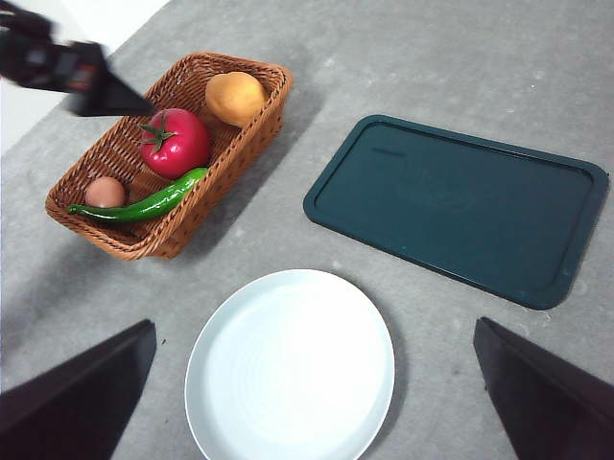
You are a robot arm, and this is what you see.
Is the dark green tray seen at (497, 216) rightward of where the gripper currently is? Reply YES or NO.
YES

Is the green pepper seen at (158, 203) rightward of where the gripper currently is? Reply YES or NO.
NO

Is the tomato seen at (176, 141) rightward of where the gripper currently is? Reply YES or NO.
NO

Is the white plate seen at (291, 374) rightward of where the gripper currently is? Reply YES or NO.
NO

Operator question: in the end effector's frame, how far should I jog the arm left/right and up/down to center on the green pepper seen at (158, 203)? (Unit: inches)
left: 6.9 in, down: 3.1 in

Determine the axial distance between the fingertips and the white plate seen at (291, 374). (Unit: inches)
8.0 in

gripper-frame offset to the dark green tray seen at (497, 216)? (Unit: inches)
right: 6.9 in, down: 2.6 in, forward: 11.3 in

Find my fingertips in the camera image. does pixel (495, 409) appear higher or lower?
lower

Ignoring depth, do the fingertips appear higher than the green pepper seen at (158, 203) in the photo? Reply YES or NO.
NO

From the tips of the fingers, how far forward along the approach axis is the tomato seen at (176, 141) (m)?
0.394 m

